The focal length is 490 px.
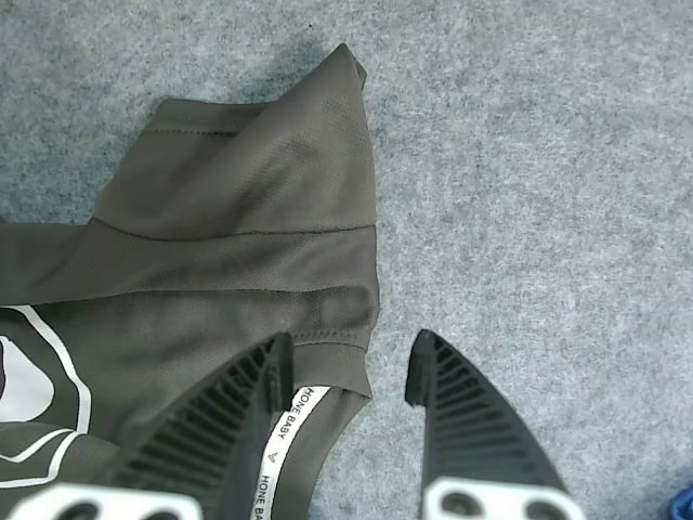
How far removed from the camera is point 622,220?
0.738ft

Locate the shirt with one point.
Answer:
(238,217)

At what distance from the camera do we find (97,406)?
202mm

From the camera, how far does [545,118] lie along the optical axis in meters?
0.23

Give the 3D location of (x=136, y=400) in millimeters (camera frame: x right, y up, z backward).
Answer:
(-82, -59, -201)

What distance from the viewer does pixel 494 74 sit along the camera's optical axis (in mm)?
225

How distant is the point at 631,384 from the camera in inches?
8.87

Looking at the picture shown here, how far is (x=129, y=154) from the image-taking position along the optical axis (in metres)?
0.22

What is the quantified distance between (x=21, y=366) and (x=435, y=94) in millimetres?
215

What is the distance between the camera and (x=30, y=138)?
223mm

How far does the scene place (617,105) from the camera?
22.5cm

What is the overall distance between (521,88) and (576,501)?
0.19 metres

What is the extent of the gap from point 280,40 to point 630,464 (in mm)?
251

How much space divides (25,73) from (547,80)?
0.778 feet

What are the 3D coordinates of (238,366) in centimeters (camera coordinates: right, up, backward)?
(-2.3, -2.6, -11.3)
